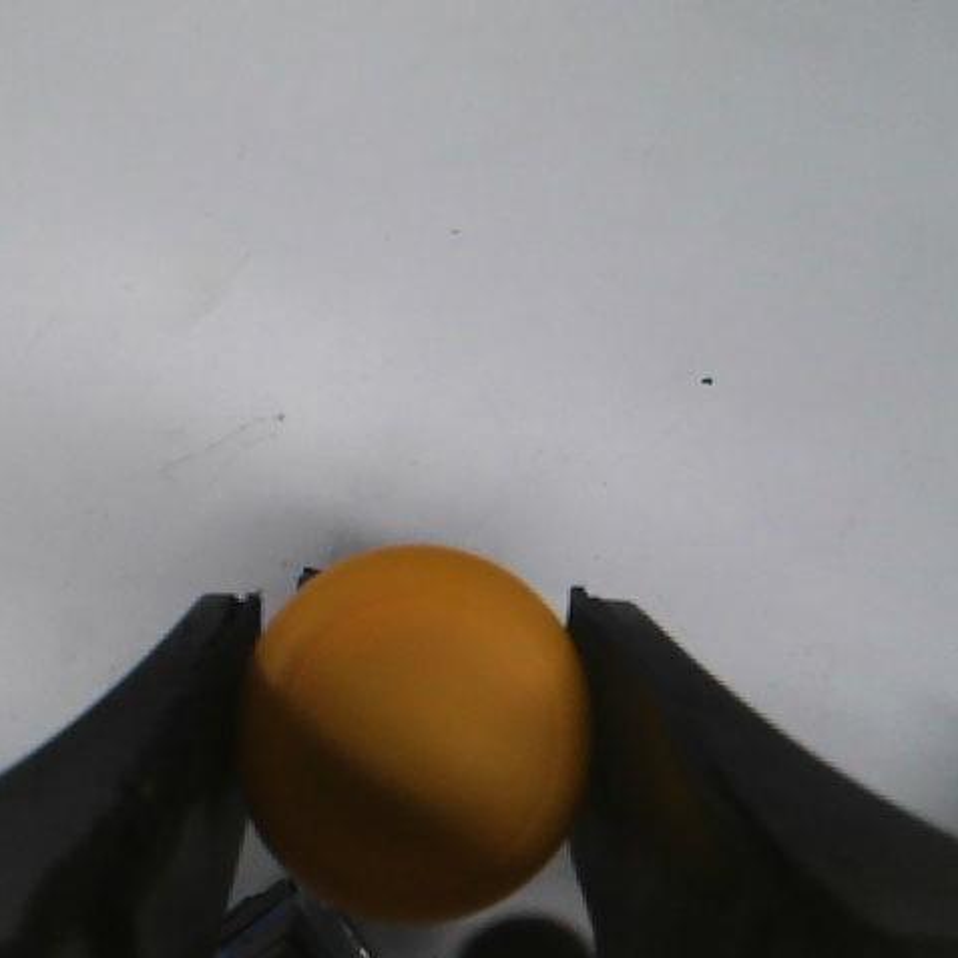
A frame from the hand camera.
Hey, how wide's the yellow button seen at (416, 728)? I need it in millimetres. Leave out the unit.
38
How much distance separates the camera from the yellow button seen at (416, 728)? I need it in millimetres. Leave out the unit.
104
